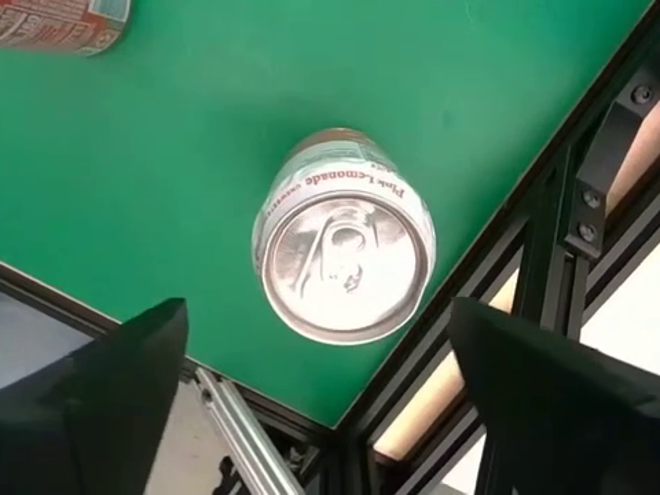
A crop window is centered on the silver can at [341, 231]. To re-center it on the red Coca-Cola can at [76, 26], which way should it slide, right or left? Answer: left
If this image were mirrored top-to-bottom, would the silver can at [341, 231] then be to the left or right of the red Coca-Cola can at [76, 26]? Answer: right
